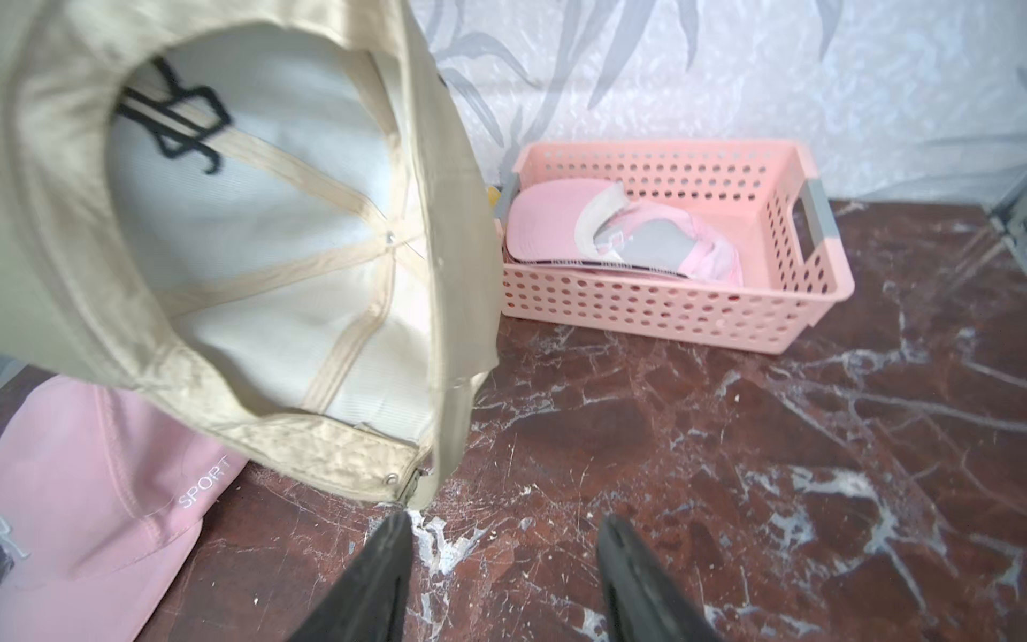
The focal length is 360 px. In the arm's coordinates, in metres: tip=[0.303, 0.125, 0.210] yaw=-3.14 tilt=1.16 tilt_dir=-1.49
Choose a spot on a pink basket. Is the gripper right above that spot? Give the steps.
Pink basket: at (666, 150)
Where the gripper would land: (554, 600)
Error right in the image ≈ 0.167 m
Error up in the image ≈ 0.386 m
Image right, in the arm's axes = (cos(yaw), sin(yaw)) = (cos(-3.14), sin(-3.14)) = (-1.000, -0.002)
Image up, in the arm's axes = (-sin(yaw), cos(yaw)) = (0.002, -1.000)
Move = error right × image right + error up × image up = 0.167 × (-1.000, -0.002) + 0.386 × (0.002, -1.000) = (-0.166, -0.386) m
Goal = tip + move = (0.303, 0.125) + (-0.166, -0.386) = (0.137, -0.261) m
Length of the move = √((-0.166)² + (-0.386)²) = 0.420 m
Lined up (within 0.02 m)? 0.420 ≥ 0.02, so no
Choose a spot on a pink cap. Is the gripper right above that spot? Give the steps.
Pink cap: at (83, 501)
Where the gripper would land: (554, 600)
Error right in the image ≈ -0.327 m
Error up in the image ≈ 0.049 m
Image right, in the arm's axes = (cos(yaw), sin(yaw)) = (cos(-3.14), sin(-3.14)) = (-1.000, -0.002)
Image up, in the arm's axes = (-sin(yaw), cos(yaw)) = (0.002, -1.000)
Move = error right × image right + error up × image up = -0.327 × (-1.000, -0.002) + 0.049 × (0.002, -1.000) = (0.327, -0.048) m
Goal = tip + move = (0.303, 0.125) + (0.327, -0.048) = (0.630, 0.077) m
Length of the move = √(0.327² + (-0.048)²) = 0.331 m
Lined up (within 0.02 m)? 0.331 ≥ 0.02, so no
